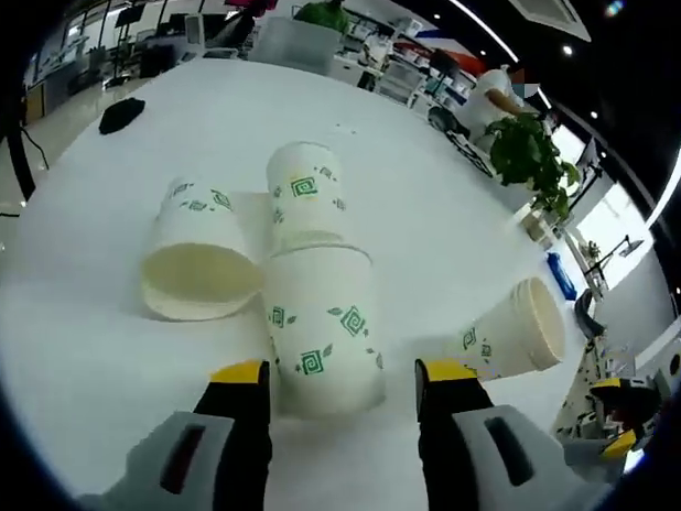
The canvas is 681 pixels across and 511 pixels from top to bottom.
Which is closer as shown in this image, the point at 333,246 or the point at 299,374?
the point at 299,374

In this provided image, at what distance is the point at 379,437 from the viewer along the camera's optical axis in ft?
0.42

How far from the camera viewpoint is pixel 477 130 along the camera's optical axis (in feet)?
3.40

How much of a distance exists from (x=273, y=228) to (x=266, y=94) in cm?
43.5

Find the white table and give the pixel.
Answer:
[83,354]

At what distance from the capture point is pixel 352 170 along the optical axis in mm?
315

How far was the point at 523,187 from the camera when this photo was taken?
1.782 ft

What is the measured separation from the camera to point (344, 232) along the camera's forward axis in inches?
6.22

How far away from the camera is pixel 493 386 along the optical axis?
7.38 inches

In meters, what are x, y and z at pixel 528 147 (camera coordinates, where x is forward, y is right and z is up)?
(0.438, 0.525, 0.303)

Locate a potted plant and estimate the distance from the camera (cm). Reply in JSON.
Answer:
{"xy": [529, 155], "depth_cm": 44.4}

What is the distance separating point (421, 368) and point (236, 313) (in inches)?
4.85

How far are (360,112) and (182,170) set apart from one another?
0.49 m

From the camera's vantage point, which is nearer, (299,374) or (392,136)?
(299,374)

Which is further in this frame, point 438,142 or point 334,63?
point 334,63

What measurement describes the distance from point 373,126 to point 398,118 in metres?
0.25

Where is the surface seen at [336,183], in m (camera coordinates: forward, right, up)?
(0.171, -0.003, 0.055)

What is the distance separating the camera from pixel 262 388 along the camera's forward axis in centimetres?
8.1

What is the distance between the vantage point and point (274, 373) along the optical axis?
134mm
